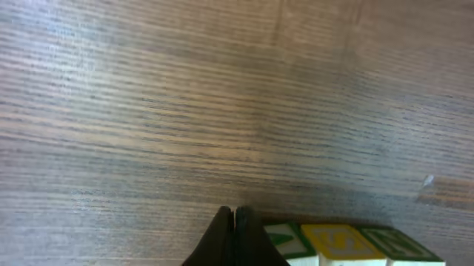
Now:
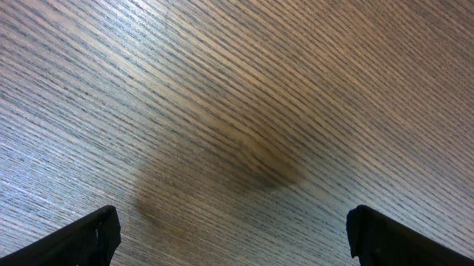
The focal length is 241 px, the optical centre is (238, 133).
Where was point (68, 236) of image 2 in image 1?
on the gripper
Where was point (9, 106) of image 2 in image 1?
out of view
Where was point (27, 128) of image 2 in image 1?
out of view
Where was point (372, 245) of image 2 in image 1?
on the gripper
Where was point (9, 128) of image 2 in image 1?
out of view
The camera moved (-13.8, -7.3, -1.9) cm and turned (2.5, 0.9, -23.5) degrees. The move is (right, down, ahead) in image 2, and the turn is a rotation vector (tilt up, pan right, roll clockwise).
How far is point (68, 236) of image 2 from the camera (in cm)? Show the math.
Same point in image 1: it moves with the camera, so can't triangulate
Depth by eye ~ 6.8 cm
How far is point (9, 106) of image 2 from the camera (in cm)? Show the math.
Same point in image 1: out of view, so can't triangulate
Depth by eye ~ 10.0 cm
